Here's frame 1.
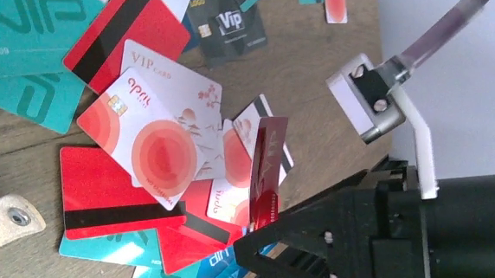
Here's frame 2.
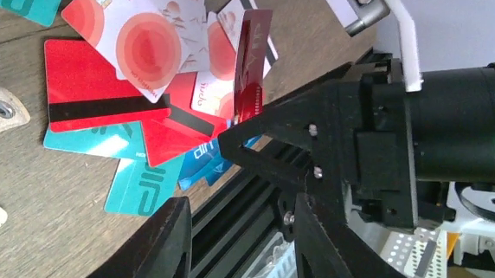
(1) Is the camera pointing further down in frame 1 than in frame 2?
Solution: no
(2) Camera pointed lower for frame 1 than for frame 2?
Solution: no
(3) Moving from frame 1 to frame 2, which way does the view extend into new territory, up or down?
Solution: down
